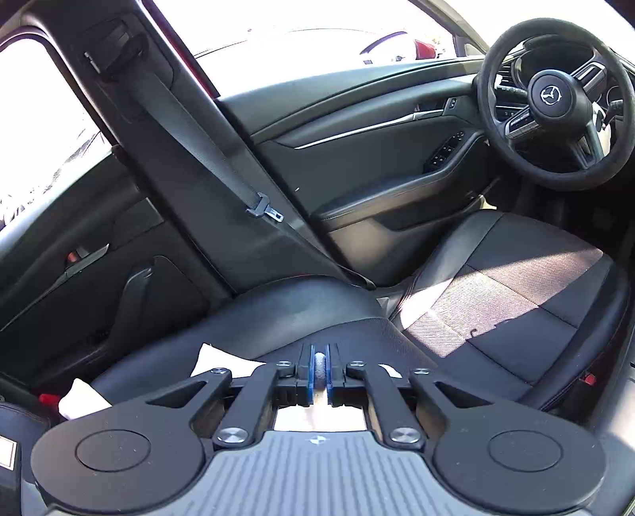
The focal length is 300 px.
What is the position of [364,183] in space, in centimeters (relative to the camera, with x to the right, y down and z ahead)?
(10.4, -21.9, 65.7)

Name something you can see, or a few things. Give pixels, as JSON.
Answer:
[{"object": "steering wheel", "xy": [552, 99]}]

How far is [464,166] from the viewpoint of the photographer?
2.258 feet

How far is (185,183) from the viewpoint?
1.500 feet

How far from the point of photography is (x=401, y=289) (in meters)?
0.68

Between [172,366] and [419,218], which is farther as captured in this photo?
[419,218]

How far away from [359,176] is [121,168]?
49.6 centimetres

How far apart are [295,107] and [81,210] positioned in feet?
1.47

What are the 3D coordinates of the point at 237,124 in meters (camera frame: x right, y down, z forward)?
(-0.153, -0.282, 0.473)

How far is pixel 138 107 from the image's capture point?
327mm

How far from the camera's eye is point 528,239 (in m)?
0.57

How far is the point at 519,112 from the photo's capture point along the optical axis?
441 millimetres

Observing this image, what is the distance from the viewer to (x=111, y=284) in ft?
1.56

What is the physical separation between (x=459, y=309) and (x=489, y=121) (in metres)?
0.42

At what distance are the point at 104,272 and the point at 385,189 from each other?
24.55 inches

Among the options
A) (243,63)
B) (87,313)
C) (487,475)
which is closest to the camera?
(487,475)

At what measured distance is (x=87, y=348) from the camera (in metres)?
0.47

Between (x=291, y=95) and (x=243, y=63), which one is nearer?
(x=291, y=95)
